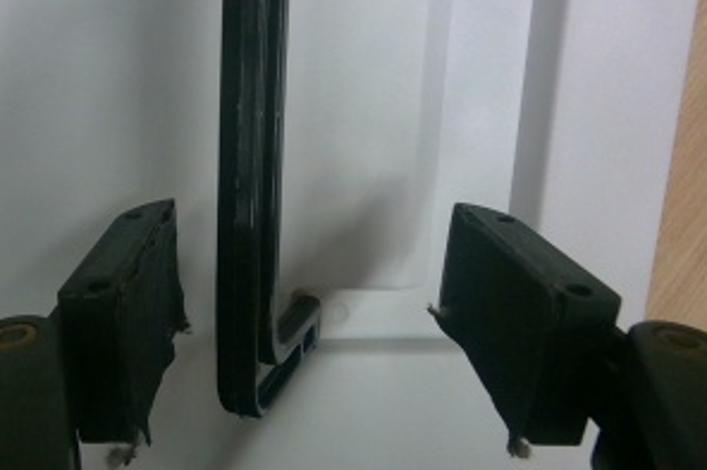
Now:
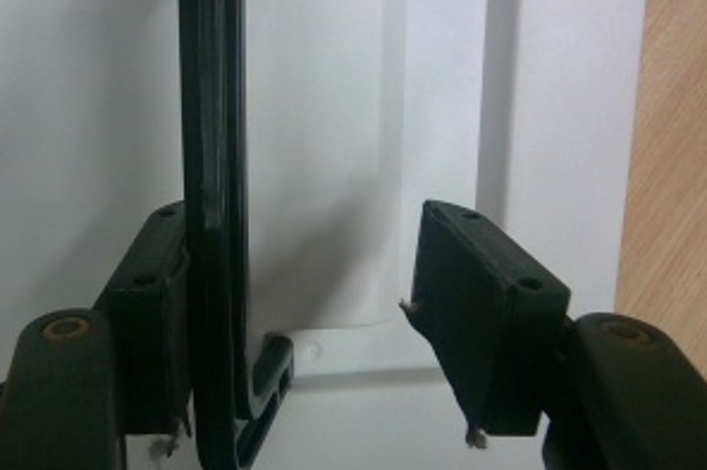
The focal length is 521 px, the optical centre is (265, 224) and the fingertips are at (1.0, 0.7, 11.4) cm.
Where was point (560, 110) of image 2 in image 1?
[604, 91]
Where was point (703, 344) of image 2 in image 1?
out of view
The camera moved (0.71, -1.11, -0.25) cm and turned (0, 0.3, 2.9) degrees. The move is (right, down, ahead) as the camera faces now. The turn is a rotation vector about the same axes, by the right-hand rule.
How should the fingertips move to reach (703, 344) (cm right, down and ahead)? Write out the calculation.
Match in image 1: out of view, so can't triangulate
Depth ≈ 16.8 cm
Right of the camera ≈ 14.3 cm
Down from the camera ≈ 3.9 cm
From the fingertips = (right, down, depth) - fingertips = (14.3, 3.9, 16.8) - (1.0, 0.7, 11.4) = (13.3, 3.2, 5.4) cm
Would closing now pinch that exact spot? no
